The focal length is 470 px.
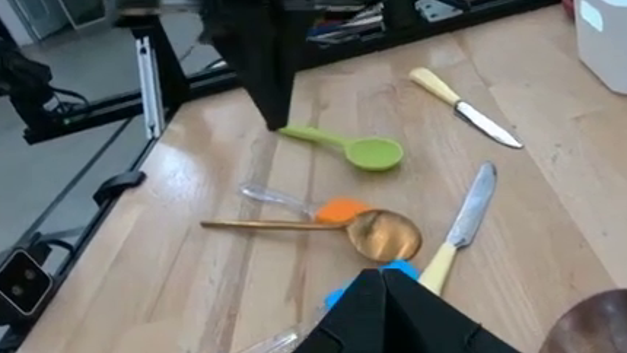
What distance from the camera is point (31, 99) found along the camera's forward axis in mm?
781

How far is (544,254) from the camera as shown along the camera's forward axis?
0.29 meters

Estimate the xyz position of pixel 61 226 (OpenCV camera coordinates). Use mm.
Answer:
(-1253, 254, 2378)

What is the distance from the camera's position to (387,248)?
330mm

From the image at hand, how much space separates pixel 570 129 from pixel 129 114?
0.64 meters

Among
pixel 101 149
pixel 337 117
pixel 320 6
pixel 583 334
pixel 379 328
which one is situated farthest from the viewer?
pixel 101 149

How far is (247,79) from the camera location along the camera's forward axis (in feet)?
1.05

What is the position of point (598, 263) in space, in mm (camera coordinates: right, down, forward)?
(170, 52, 270)

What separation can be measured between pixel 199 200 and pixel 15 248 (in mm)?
162

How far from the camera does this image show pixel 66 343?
35.6 cm

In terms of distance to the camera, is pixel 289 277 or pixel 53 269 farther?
pixel 53 269

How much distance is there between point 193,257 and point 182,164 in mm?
195

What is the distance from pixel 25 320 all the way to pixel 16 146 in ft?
12.68

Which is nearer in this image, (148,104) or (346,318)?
(346,318)

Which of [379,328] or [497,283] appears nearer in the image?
[379,328]

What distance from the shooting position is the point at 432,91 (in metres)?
0.53

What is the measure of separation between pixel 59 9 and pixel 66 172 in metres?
3.42

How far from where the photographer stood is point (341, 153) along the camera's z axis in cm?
47.6

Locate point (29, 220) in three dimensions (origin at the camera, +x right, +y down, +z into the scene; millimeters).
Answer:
(-1498, 238, 2527)

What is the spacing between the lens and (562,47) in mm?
532

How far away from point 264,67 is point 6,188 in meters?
3.28

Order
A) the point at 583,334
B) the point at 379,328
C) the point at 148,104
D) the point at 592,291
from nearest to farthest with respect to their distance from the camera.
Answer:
the point at 379,328, the point at 583,334, the point at 592,291, the point at 148,104

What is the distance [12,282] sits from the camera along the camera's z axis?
38.5 centimetres
